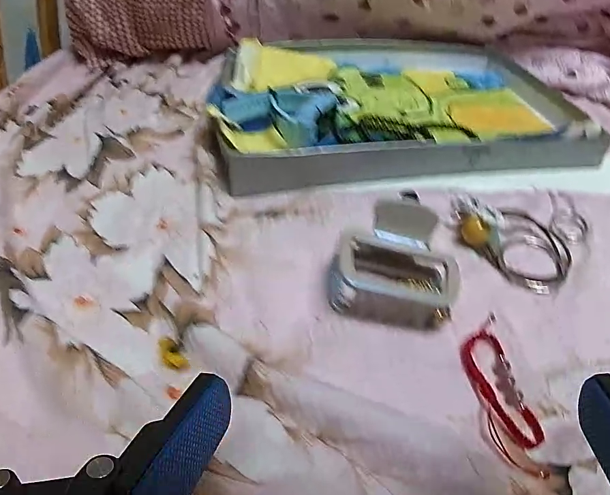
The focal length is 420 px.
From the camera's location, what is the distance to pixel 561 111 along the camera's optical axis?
14.86 inches

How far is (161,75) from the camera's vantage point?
0.478 metres

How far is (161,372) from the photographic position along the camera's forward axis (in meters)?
0.178

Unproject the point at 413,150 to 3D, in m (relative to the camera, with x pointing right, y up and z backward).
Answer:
(0.075, 0.069, -0.285)

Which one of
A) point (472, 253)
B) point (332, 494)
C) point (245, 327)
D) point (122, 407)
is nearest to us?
point (332, 494)

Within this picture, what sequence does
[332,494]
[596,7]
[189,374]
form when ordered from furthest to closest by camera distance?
[596,7] → [189,374] → [332,494]

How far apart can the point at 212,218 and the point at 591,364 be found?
233 mm

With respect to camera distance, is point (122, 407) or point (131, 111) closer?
point (122, 407)

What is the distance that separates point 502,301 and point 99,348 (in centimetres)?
21.5

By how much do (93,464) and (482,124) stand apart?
1.344 ft

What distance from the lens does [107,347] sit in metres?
0.186

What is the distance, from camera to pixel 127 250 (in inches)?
9.57

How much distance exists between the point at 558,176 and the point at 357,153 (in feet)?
0.619

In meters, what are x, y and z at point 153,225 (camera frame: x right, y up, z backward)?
(-0.101, 0.015, -0.265)

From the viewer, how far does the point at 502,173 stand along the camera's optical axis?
12.39 inches

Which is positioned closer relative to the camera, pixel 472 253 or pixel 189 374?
pixel 189 374

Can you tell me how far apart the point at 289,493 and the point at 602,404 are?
0.109 m

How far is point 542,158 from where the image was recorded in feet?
1.012

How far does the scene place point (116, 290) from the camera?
21.5cm

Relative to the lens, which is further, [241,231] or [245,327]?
[241,231]

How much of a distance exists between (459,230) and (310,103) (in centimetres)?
14.6

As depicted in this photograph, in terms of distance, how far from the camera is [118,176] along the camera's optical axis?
0.294 meters

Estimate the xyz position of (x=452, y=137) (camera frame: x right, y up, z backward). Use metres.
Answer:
(0.130, 0.101, -0.352)
